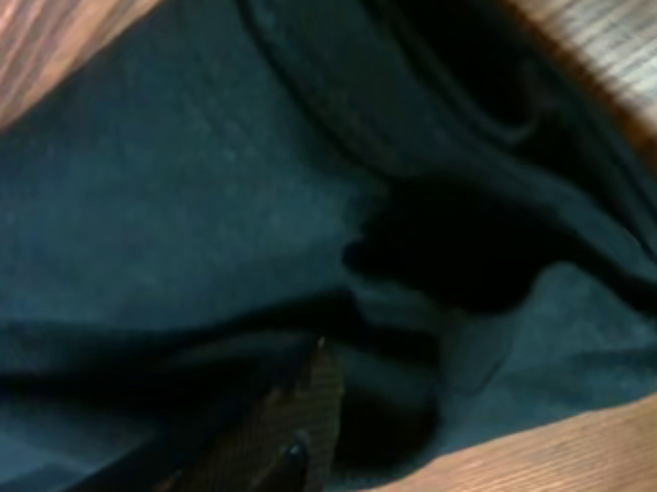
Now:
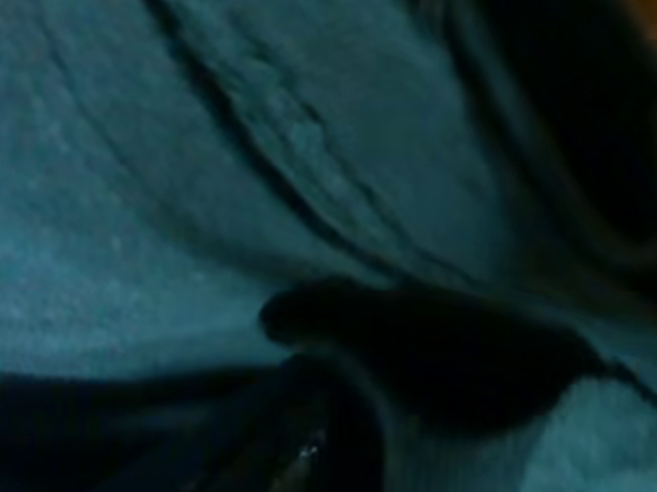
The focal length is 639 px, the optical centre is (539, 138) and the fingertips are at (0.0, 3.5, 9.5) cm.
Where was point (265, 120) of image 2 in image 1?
[314, 93]
